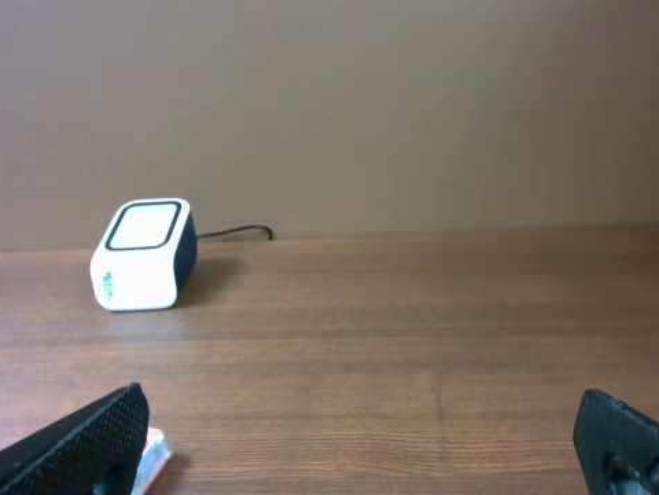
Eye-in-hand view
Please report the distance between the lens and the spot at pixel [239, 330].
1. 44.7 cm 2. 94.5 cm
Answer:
1
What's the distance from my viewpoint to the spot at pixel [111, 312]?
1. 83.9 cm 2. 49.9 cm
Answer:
2
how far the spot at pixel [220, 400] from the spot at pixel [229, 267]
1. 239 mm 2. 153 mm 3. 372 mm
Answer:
1
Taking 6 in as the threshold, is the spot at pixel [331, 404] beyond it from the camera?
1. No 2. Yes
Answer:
2
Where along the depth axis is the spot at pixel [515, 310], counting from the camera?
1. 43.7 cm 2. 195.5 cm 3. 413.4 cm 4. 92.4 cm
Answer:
1
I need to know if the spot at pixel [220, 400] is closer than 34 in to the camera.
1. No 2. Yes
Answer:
2
